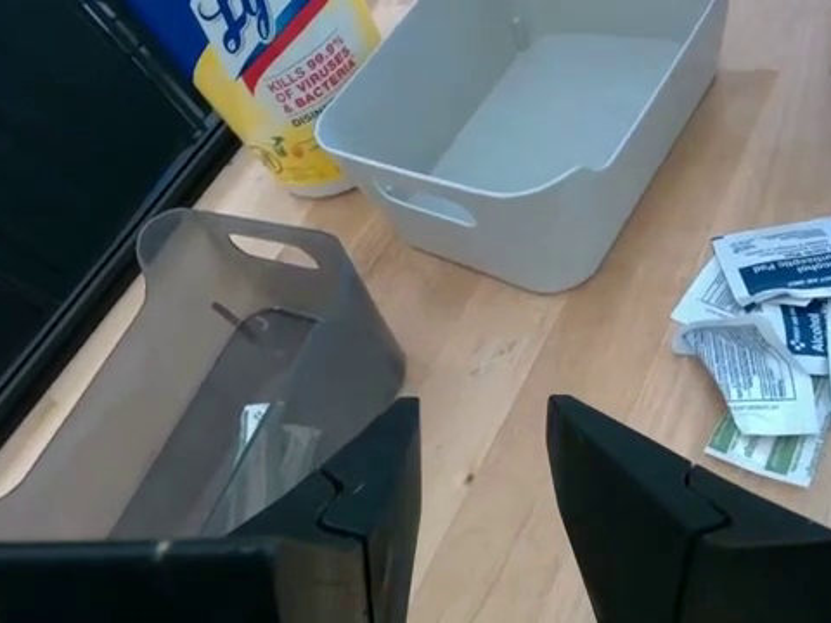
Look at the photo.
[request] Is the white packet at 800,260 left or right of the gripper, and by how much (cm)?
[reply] right: 14.1
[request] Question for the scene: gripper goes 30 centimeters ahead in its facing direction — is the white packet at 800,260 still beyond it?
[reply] nope
